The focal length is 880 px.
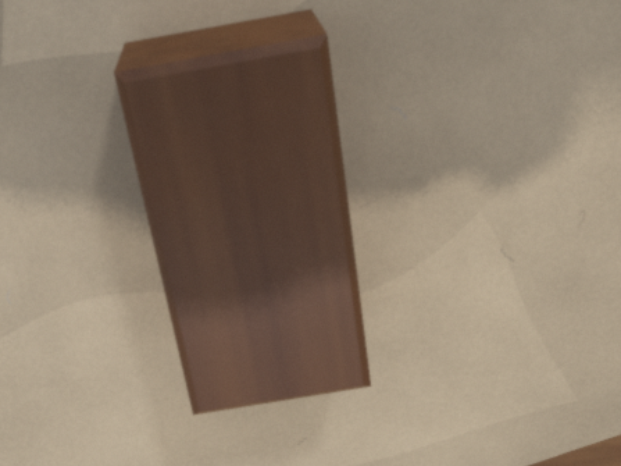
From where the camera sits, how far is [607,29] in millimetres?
160

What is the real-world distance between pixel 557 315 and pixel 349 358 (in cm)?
5.3

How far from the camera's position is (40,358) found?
17.5 cm

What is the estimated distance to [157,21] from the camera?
0.150 m

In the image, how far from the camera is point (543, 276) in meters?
0.180

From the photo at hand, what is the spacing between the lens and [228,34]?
14.3cm

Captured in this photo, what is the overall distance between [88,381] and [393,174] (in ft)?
0.246

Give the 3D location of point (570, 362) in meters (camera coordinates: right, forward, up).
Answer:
(0.054, 0.189, -0.027)

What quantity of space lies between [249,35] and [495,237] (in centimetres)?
6.6

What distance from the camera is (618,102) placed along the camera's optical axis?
0.166m

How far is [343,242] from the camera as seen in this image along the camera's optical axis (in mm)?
145

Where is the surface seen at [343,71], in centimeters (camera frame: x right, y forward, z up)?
(0.6, 15.8, 2.9)

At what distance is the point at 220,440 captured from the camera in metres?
0.188

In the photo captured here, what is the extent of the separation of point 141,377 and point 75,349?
15mm
